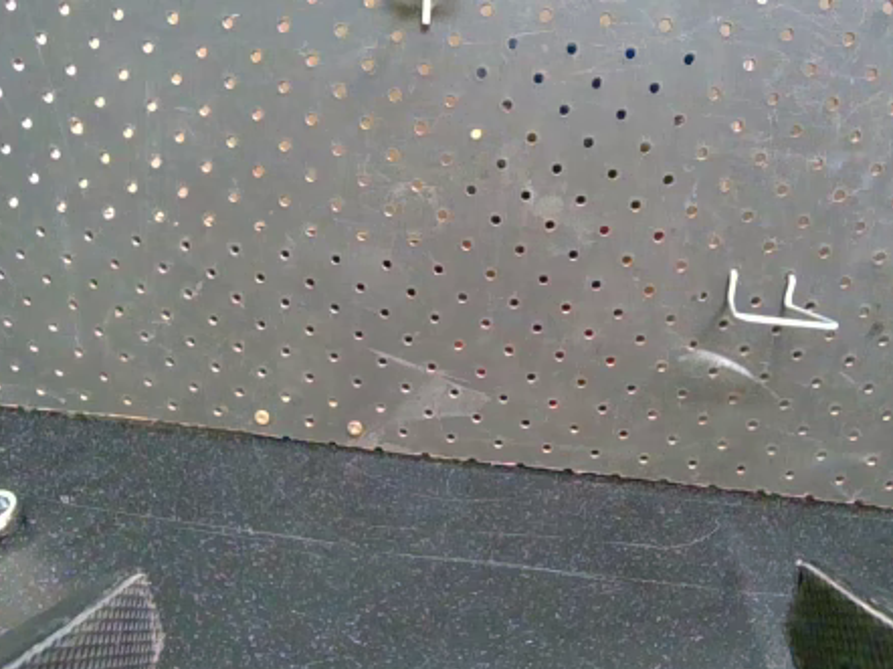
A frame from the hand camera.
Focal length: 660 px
Q1. In the picture, is the hook located at (815, 322) further left or further right than the pegboard located at (306, 221)?
A1. right

Q2. From the pegboard located at (306, 221), which vertical direction in the image leads to the hook located at (815, 322)? Say up or down.
A2. down

Q3. Would the fingertips go beyond being level with the pegboard located at (306, 221) if the gripper moved 450 mm the way it points?
A3. yes

